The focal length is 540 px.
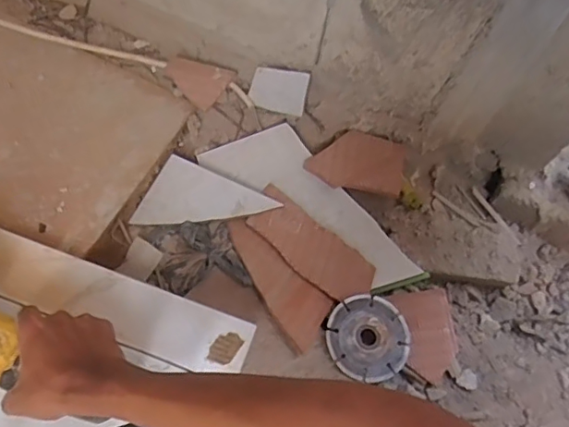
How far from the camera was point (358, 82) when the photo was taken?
2.298ft

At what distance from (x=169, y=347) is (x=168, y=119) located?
1.066 ft

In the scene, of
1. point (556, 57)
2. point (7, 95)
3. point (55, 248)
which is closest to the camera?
point (556, 57)

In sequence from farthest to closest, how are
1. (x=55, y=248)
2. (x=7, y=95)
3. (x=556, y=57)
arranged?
(x=7, y=95)
(x=55, y=248)
(x=556, y=57)

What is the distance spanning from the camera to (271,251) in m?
0.68

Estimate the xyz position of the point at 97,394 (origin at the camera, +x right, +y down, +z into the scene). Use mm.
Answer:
(-145, 140, 409)

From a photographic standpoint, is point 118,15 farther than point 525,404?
Yes

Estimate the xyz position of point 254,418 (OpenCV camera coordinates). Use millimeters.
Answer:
(-19, 131, 344)

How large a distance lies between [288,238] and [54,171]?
316mm

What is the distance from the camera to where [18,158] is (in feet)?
2.25

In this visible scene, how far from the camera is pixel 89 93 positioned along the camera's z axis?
75.4 centimetres

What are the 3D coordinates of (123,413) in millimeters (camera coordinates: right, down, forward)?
(-124, 154, 407)

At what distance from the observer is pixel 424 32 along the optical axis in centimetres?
60.1

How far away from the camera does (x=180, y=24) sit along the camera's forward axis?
76.2 cm

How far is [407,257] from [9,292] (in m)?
0.47

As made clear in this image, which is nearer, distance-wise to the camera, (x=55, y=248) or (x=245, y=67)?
(x=55, y=248)

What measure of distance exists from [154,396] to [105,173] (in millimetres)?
383

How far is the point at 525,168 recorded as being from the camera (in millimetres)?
689

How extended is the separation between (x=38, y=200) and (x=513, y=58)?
577mm

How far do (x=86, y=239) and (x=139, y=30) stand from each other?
34.7cm

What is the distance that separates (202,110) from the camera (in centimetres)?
76.3

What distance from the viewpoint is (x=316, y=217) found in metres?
0.70

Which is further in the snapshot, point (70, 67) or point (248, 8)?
point (70, 67)
